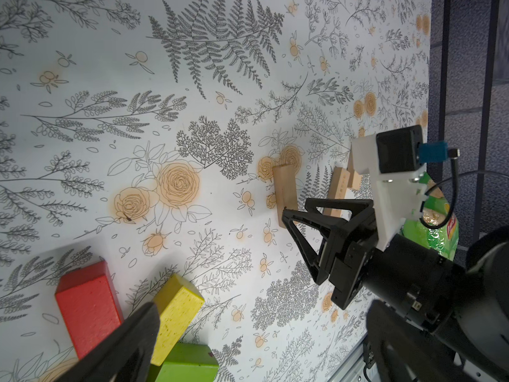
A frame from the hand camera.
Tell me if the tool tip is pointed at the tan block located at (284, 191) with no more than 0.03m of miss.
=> No.
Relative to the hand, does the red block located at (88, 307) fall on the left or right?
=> My answer: left.
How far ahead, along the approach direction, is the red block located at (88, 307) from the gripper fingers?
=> Looks like 36mm.
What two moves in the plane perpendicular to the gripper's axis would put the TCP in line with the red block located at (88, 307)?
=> Move the gripper 120mm left and 49mm down.
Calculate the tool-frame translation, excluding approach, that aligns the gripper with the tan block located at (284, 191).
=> It's 31mm right and 34mm down in the gripper's frame.
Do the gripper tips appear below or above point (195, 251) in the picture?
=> The gripper tips appear below point (195, 251) in the picture.
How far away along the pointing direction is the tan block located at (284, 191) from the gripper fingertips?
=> That'd be 174mm.
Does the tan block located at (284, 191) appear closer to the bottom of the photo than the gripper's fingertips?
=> No.
